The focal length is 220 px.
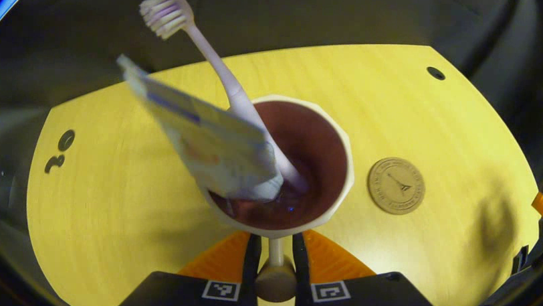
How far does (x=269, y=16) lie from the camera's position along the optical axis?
0.895 feet

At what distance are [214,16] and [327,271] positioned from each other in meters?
0.35

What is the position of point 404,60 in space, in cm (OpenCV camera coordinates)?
(30.5, -23.1, 37.5)

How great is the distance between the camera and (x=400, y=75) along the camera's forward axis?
1.139ft

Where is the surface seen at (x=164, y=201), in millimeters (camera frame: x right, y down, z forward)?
(-130, 70, 232)

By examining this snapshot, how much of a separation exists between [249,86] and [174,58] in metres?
0.16

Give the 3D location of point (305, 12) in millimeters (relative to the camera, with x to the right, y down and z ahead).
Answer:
(55, -258, 275)

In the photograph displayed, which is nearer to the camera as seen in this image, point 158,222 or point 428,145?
point 158,222

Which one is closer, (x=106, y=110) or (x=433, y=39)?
(x=106, y=110)

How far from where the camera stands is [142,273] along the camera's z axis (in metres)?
0.18

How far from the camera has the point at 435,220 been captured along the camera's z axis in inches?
8.24

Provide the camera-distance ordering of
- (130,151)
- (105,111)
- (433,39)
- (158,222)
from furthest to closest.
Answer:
(433,39)
(105,111)
(130,151)
(158,222)

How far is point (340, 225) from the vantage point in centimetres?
21.9

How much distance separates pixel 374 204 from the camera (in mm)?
230

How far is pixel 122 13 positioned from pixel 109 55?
9.8 cm

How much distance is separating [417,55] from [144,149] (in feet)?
2.06

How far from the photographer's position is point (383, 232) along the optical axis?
0.690 feet

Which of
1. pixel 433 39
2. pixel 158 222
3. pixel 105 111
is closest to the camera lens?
pixel 158 222

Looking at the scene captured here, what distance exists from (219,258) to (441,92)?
488 millimetres

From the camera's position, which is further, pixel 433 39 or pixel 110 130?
pixel 433 39

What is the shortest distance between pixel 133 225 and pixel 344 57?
0.47m

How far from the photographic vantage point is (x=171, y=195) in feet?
0.78

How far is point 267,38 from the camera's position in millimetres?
327
